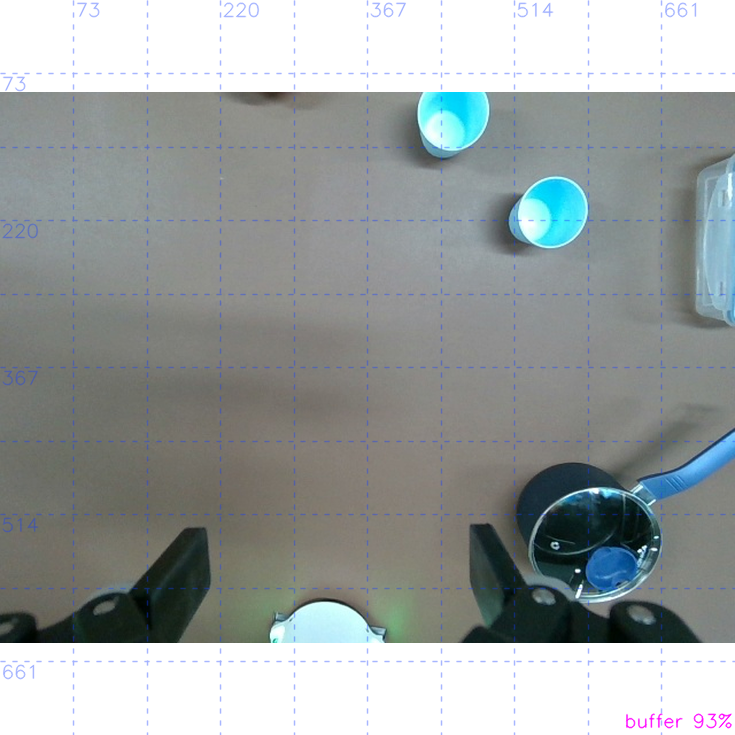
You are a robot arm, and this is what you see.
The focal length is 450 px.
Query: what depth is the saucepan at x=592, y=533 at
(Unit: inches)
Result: 23.0in
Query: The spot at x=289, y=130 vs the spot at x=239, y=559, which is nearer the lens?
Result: the spot at x=289, y=130
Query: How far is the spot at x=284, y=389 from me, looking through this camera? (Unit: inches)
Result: 25.4in
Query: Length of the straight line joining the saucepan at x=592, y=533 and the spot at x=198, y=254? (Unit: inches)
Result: 25.6in
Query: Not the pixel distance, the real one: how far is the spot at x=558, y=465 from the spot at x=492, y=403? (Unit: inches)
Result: 5.5in
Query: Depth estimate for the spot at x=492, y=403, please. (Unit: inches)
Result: 25.0in
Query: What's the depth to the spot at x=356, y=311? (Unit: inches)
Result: 24.2in
